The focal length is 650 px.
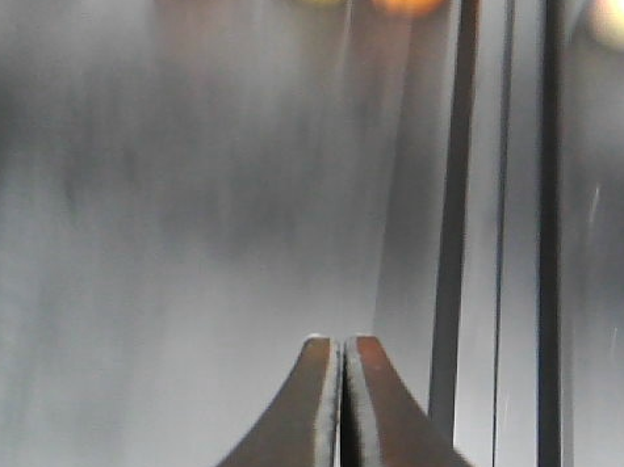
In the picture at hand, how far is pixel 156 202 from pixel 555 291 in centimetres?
31.7

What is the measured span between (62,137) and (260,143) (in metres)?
0.159

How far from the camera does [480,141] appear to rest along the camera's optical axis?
1.603ft

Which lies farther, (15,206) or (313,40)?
(313,40)

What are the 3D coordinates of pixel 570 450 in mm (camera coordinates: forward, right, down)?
(449, 179, 151)

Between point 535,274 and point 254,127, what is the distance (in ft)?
0.859

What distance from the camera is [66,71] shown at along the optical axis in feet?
1.880

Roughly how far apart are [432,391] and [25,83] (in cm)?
41.8

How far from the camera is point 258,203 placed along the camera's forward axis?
0.526 meters

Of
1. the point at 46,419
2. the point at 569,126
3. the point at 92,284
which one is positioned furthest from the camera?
the point at 569,126

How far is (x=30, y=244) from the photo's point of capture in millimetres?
495

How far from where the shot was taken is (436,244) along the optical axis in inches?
20.53

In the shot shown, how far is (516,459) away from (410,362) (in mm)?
104

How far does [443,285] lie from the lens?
49.0 cm

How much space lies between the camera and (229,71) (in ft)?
1.919

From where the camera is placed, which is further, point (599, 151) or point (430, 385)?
point (599, 151)

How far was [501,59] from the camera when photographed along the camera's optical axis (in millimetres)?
526

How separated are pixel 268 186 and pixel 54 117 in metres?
0.186

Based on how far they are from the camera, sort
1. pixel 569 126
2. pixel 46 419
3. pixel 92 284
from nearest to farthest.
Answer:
pixel 46 419, pixel 92 284, pixel 569 126

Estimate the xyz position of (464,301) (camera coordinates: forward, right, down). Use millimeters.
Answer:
(433, 102, 45)

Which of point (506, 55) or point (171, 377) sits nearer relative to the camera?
point (171, 377)

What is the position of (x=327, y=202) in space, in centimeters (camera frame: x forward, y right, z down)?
(53.1, 1.3, -2.5)

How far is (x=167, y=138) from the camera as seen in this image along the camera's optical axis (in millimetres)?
548
